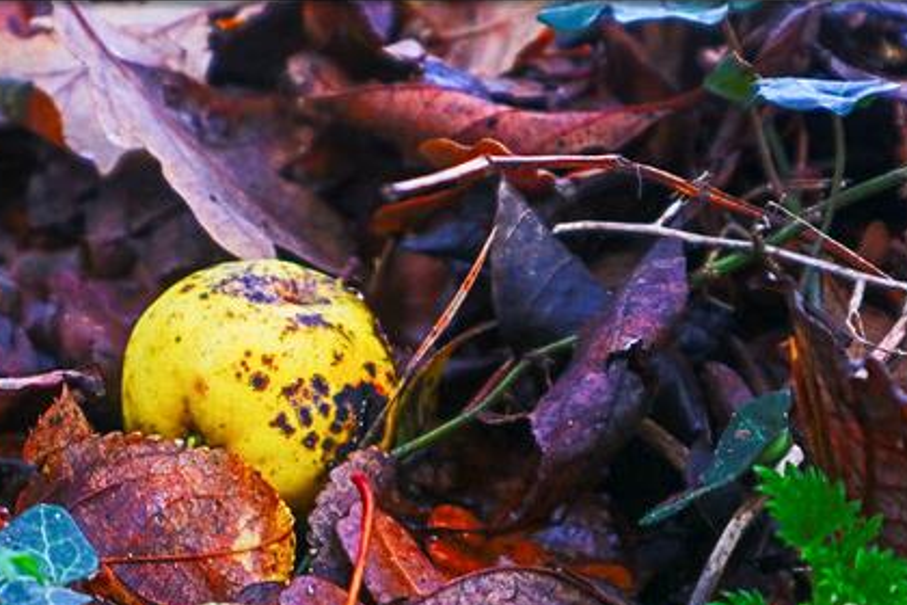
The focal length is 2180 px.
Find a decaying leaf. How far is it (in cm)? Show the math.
Location: (201, 152)
Edges: (55, 20), (340, 269)
Apparent size = √((340 − 55)² + (269 − 20)²) = 378 px
Actual size ≈ 6.2 cm
Distance = focal length × actual size / apparent size = 2180 × 6.2 / 378 = 35.8 cm
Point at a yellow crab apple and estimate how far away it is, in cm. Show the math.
Location: (260, 368)
Edges: (128, 344), (389, 394)
Apparent size = √((389 − 128)² + (394 − 344)²) = 266 px
Actual size ≈ 3.8 cm
Distance = focal length × actual size / apparent size = 2180 × 3.8 / 266 = 31.1 cm
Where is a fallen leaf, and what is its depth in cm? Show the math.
Location: (486, 122)
Edges: (309, 100), (668, 113)
Apparent size = √((668 − 309)² + (113 − 100)²) = 359 px
Actual size ≈ 5.7 cm
Distance = focal length × actual size / apparent size = 2180 × 5.7 / 359 = 34.6 cm
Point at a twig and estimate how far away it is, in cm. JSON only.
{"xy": [735, 245], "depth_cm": 31.8}
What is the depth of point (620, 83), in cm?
35.6
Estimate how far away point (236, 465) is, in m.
0.31
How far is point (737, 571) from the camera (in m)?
0.30
